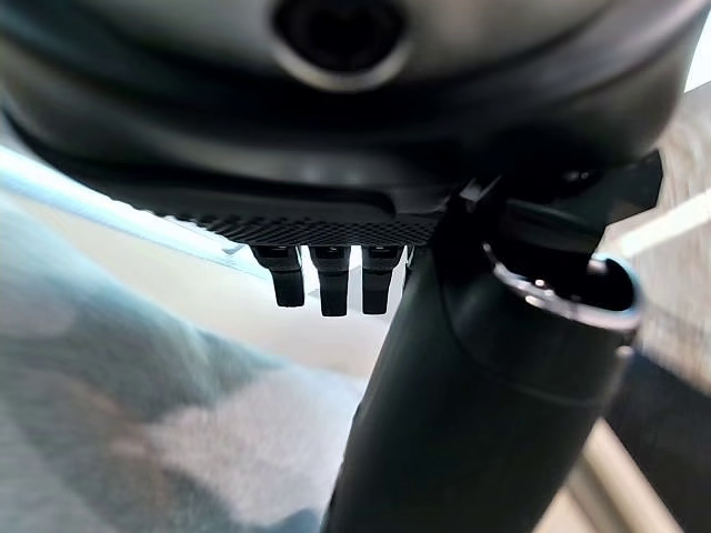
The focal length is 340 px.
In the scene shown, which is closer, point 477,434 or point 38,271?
point 477,434

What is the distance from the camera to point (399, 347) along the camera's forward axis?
69mm

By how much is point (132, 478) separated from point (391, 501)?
12.0 cm

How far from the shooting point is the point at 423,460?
6.5 cm

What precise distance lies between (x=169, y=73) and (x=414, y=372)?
60 mm

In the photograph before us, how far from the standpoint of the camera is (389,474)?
0.231ft

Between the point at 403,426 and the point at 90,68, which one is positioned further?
the point at 403,426

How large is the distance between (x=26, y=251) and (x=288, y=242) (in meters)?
0.144

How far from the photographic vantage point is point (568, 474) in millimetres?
65

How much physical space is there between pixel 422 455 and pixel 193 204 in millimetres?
65

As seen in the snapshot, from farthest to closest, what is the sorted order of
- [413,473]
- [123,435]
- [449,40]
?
[123,435]
[413,473]
[449,40]

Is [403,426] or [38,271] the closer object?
[403,426]

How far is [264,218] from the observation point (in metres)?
0.070

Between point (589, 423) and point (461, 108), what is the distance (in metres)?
0.056

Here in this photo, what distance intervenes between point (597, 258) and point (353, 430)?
6.6 centimetres

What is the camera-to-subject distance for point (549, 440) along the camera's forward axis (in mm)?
57

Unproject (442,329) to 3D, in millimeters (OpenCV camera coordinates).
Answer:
(12, 9, 58)

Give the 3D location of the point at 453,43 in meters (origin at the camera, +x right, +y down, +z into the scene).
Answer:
(0.010, -0.030, 0.043)

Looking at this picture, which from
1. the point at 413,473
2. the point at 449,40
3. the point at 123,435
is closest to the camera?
the point at 449,40

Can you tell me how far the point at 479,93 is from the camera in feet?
0.154

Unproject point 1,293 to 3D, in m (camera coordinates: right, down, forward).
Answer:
(-0.148, 0.006, 0.133)

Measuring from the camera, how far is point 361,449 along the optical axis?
77mm

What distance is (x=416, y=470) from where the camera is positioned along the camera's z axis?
0.218 ft
